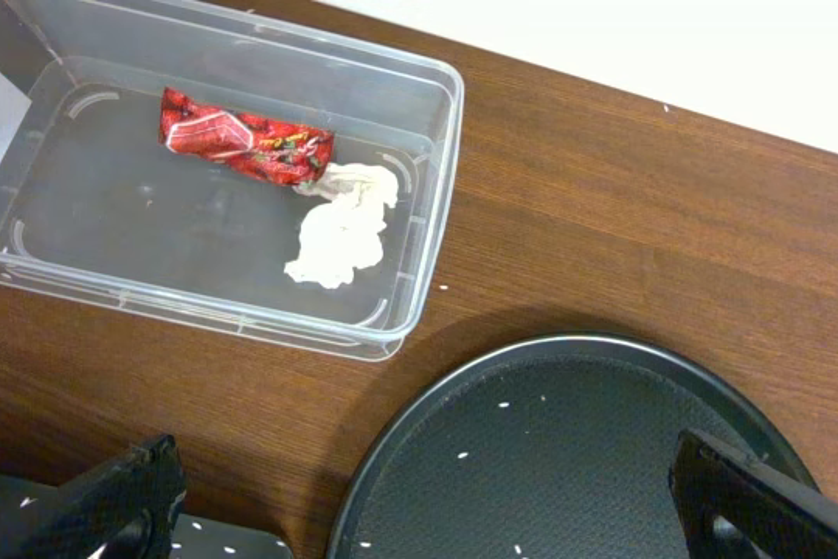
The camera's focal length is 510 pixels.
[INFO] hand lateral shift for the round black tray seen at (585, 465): Right by 11.2 centimetres
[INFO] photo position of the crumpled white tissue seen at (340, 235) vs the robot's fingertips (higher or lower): Higher
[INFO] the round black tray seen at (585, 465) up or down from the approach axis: Down
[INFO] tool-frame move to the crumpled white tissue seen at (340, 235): Left by 6.6 centimetres; down by 5.8 centimetres; forward by 26.9 centimetres
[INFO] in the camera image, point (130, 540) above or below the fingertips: Below
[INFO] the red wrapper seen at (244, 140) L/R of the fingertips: Left
